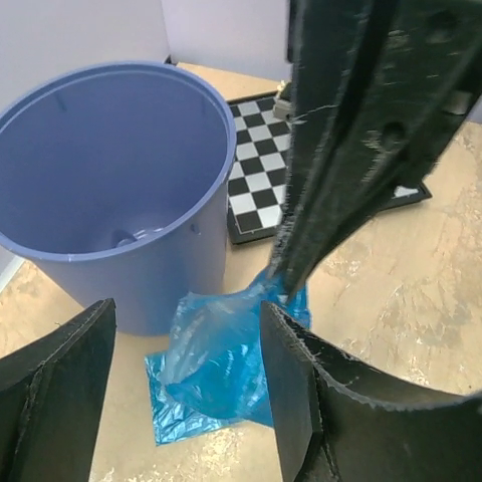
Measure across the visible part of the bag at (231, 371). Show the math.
Physical size: about 5.5 cm
Edges: (219, 295), (240, 420)
Size in the image = sqrt((240 - 219)^2 + (420 - 295)^2) = 127 px
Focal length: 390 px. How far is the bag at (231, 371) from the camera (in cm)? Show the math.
Depth = focal length * physical size / size in the image = 390 * 5.5 / 127 = 16.9 cm
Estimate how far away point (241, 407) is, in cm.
16.6
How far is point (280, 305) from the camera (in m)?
0.161
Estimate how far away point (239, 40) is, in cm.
80.6
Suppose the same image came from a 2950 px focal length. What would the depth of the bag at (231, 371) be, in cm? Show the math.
Depth = focal length * physical size / size in the image = 2950 * 5.5 / 127 = 127.8 cm
